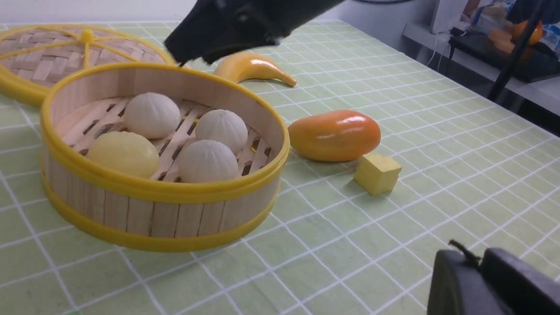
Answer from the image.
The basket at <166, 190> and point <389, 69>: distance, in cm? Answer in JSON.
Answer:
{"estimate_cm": 65.4}
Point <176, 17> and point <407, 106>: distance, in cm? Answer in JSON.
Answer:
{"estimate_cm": 43.2}
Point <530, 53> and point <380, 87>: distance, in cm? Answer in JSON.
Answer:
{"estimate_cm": 72.0}
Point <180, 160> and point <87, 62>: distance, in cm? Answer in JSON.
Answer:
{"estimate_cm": 22.2}
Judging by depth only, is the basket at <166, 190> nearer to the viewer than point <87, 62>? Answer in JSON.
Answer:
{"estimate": true}
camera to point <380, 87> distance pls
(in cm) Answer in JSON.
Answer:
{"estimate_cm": 80.9}
